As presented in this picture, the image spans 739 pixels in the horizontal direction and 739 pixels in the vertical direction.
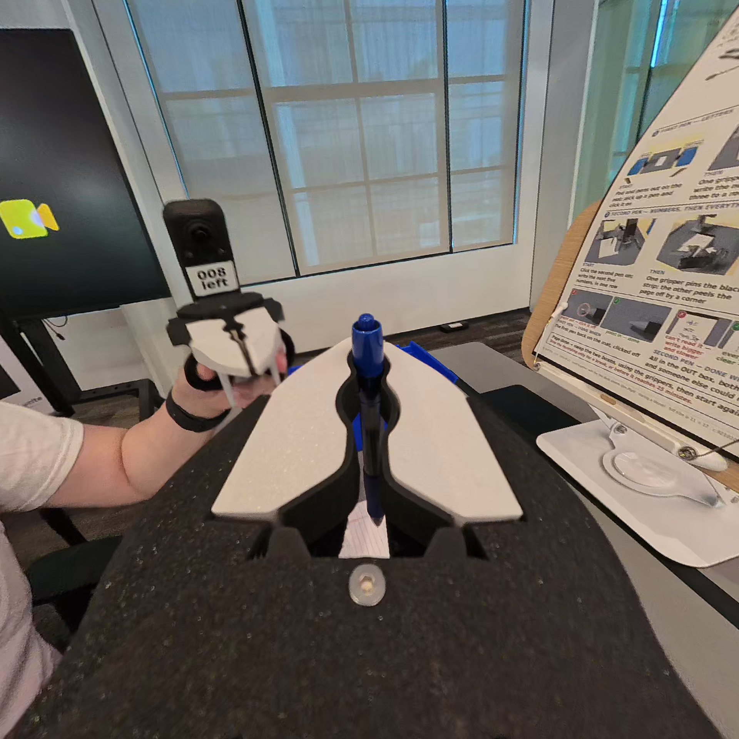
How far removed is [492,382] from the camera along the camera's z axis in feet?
2.267

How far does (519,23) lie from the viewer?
2576 mm

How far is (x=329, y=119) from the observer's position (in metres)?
2.507

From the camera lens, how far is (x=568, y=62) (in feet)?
8.233

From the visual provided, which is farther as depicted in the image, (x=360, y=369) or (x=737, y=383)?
(x=737, y=383)

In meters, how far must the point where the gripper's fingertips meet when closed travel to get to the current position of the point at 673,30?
5.030

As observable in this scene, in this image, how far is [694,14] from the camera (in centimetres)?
286.8

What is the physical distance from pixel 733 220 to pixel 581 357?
0.172 meters

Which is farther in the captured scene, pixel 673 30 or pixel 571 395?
pixel 673 30

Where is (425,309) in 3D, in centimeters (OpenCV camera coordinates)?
(58.3, -62.4, 323.0)

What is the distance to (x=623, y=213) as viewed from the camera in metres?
0.363

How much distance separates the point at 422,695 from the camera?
0.127 ft

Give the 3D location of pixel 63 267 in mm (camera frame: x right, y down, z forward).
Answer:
(-1318, -438, 1335)

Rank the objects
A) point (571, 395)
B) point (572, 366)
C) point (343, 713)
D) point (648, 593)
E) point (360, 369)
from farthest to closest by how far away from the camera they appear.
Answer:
point (571, 395)
point (572, 366)
point (648, 593)
point (360, 369)
point (343, 713)

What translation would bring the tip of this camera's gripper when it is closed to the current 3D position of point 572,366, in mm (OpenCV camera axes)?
(259, 6, 251)

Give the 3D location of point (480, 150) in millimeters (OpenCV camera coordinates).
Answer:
(1022, -2025, 2865)

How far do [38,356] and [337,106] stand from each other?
263.7cm

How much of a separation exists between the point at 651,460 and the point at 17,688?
772 millimetres

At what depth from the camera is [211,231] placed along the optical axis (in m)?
0.258

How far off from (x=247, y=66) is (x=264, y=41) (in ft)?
0.667

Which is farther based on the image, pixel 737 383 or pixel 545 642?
pixel 737 383

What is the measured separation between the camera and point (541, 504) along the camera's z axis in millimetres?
65

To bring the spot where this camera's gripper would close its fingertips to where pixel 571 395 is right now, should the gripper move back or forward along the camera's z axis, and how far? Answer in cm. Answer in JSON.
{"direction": "forward", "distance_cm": 46.3}

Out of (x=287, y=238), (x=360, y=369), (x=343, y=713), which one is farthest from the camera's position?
(x=287, y=238)

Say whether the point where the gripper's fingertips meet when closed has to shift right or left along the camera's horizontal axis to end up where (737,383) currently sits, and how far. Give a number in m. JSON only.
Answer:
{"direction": "right", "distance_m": 0.299}

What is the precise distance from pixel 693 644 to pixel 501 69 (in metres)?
3.800

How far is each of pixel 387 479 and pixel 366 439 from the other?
0.062 metres
